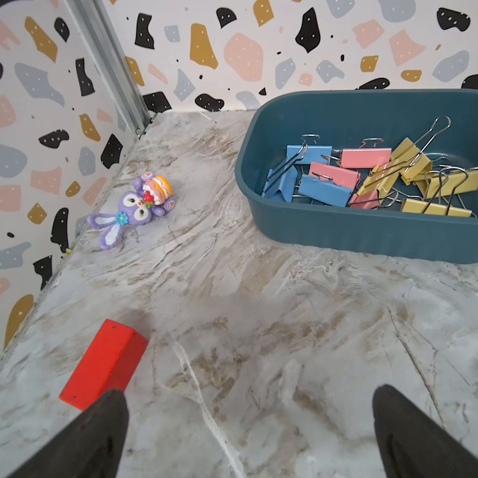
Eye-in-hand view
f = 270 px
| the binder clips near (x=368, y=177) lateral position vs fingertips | 130 millimetres right |
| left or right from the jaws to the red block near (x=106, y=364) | left |
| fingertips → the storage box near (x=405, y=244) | 189 millimetres |
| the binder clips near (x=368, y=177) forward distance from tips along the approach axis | 233 millimetres |
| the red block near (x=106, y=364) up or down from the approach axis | down |
